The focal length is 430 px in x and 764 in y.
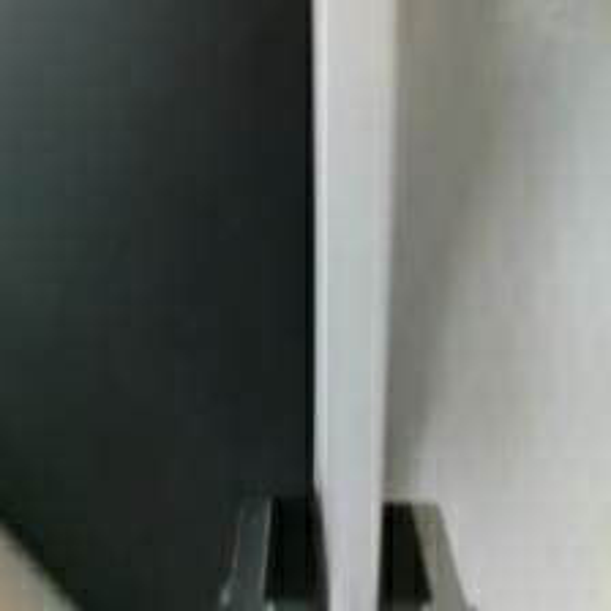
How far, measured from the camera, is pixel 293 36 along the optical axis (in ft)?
0.333

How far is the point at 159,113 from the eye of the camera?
109 mm

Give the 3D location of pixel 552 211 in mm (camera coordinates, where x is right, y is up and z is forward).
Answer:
(59, 12, 105)

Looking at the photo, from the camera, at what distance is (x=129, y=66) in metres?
0.108

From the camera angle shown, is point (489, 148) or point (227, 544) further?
point (227, 544)

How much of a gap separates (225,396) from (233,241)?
0.087ft

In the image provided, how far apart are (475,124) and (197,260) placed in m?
0.073

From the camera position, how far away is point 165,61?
0.349 feet

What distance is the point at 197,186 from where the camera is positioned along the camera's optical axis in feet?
0.366

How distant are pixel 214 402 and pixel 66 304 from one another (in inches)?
1.77

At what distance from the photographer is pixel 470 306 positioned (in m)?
0.110

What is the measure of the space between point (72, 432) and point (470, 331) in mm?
118

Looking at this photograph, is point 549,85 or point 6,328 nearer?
point 549,85

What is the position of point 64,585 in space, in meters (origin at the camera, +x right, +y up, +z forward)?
(-0.083, -0.054, 0.146)

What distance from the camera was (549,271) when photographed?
107mm

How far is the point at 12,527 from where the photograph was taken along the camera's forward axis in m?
0.144

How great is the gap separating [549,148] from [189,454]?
0.351 ft

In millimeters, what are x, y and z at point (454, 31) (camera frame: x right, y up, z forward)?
(34, 35, 101)

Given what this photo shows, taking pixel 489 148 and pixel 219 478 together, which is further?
pixel 219 478

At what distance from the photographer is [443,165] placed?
10.6 cm

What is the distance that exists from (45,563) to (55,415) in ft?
0.114
